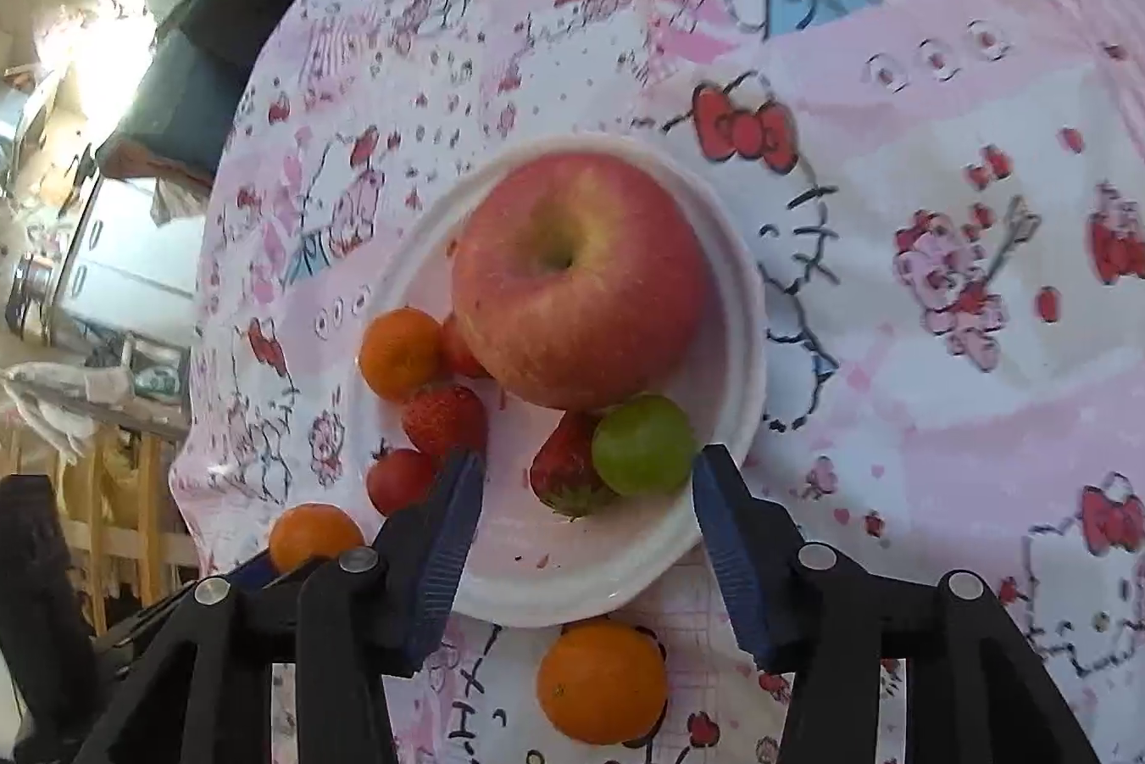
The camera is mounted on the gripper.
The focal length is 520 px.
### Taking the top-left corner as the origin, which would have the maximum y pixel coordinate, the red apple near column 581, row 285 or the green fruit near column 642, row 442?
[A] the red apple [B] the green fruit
B

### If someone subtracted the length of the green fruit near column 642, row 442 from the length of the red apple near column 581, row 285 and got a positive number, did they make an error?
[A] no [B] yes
A

